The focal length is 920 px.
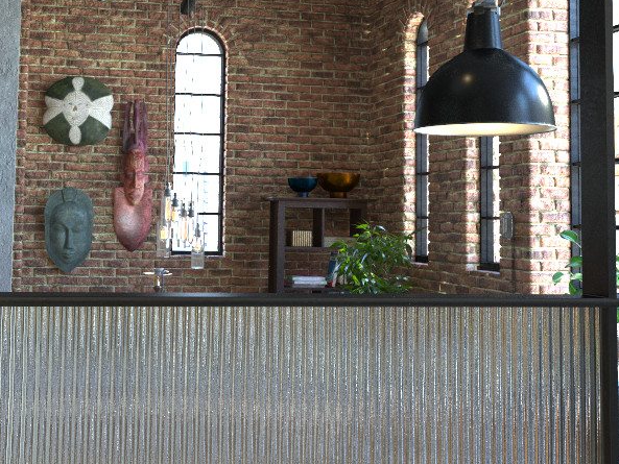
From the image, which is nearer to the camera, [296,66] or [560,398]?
[560,398]

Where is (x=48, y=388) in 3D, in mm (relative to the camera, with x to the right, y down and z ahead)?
(-266, 161, 933)

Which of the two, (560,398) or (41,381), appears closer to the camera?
(41,381)

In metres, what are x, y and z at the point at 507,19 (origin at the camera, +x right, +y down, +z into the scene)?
(1.12, -1.22, 5.38)

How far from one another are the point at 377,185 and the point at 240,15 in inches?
66.6

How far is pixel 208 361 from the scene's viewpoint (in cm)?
98

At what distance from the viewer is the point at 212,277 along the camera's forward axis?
7.04m

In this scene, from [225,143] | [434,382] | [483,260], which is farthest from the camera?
[225,143]

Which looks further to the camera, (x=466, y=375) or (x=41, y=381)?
(x=466, y=375)

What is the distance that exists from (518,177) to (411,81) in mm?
1723

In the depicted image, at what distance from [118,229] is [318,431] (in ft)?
19.4

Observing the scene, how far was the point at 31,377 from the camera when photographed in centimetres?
93

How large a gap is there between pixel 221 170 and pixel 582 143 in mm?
6067

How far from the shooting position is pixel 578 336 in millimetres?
1119

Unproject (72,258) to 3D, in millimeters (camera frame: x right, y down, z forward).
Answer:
(-1730, 200, 6634)

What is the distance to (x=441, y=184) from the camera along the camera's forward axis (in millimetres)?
6184

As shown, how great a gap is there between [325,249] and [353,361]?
6.28m

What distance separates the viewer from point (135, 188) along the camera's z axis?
263 inches

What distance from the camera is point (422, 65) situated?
22.2ft

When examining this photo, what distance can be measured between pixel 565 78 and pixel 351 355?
14.9ft

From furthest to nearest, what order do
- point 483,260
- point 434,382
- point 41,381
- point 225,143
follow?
point 225,143 → point 483,260 → point 434,382 → point 41,381

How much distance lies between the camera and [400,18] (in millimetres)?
6790

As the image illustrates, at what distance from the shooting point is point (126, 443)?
37.8 inches
